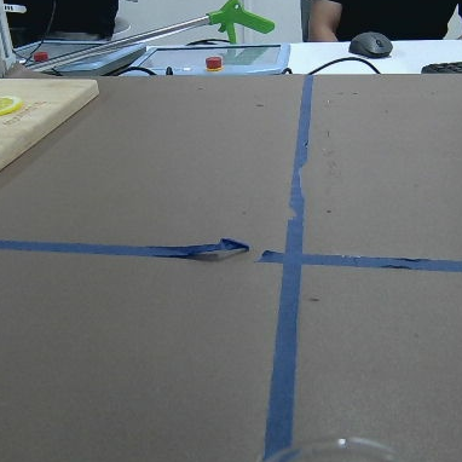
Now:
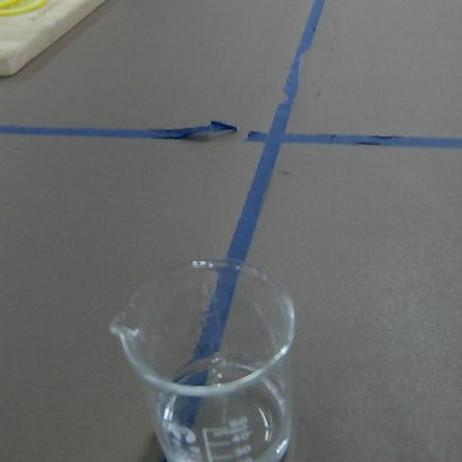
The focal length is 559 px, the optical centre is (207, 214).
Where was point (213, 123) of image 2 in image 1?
[223, 241]
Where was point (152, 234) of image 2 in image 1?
[173, 376]
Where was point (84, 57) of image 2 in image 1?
[65, 164]
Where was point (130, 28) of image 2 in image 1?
[112, 136]
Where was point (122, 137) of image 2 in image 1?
[120, 254]
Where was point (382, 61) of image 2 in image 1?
[385, 178]
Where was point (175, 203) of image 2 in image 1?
[194, 336]
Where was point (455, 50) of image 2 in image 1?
[455, 169]
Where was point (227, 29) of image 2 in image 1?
[217, 140]
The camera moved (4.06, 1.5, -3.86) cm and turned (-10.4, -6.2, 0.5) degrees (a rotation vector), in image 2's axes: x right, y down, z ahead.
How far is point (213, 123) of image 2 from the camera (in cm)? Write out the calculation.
Match in image 1: (223, 241)
Lens distortion: small
Corrected for the turn = (223, 241) rotated by (10.4, 6.2, -0.5) degrees = (284, 138)
Disparity in x = 284 - 213 = 71 px
Pixels from centre = 284 - 207 = 77 px
Depth = (focal length * move right - pixels from centre * move ahead) / disparity = (559 * 4.06 - 77 * (-3.86)) / 71 = (2269.54 - (-297.22)) / 71 = 2566.76 / 71 = 36.2 cm
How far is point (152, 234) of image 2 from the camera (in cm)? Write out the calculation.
Match in image 1: (173, 376)
Lens distortion: small
Corrected for the turn = (173, 376) rotated by (10.4, 6.2, -0.5) degrees = (235, 270)
Disparity in x = 235 - 152 = 83 px
Pixels from centre = 235 - 207 = 28 px
Depth = (focal length * move right - pixels from centre * move ahead) / disparity = (559 * 4.06 - 28 * (-3.86)) / 83 = (2269.54 - (-108.08)) / 83 = 2377.62 / 83 = 28.6 cm
